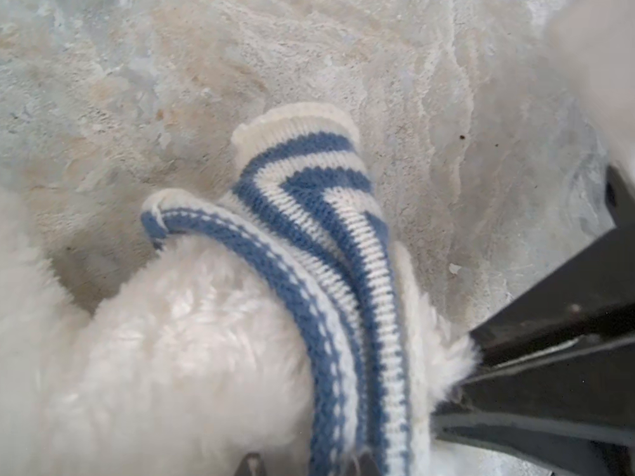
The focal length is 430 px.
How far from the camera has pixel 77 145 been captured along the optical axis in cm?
19.9

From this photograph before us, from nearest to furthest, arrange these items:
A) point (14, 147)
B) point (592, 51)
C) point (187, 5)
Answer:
1. point (592, 51)
2. point (14, 147)
3. point (187, 5)

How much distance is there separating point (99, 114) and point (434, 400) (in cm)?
19.1

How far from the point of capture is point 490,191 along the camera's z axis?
0.830 feet

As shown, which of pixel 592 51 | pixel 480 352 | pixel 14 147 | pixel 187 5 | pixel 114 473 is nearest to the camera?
pixel 592 51

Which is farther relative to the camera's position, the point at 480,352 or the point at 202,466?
the point at 480,352

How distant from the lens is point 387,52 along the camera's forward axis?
0.253 m

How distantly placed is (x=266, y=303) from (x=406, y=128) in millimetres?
171

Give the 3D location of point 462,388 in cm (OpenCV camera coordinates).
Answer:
(3.9, 3.8, 11.6)

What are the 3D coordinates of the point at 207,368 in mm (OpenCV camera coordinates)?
(-26, 29, 101)

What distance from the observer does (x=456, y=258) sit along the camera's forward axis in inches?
9.41

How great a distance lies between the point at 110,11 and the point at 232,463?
0.216m

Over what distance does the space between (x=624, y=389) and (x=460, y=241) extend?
15.3 cm

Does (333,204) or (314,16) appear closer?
(333,204)

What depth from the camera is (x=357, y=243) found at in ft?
0.382

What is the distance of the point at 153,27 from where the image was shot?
21.9cm

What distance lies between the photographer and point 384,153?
9.45 inches

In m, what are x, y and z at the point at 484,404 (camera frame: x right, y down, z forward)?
(0.042, 0.040, 0.110)

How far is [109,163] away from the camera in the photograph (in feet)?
0.660

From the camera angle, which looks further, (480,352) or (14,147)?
(14,147)

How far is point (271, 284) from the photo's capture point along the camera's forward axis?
107 mm

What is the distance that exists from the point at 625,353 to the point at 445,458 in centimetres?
14.6

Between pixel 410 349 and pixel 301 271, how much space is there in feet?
0.108
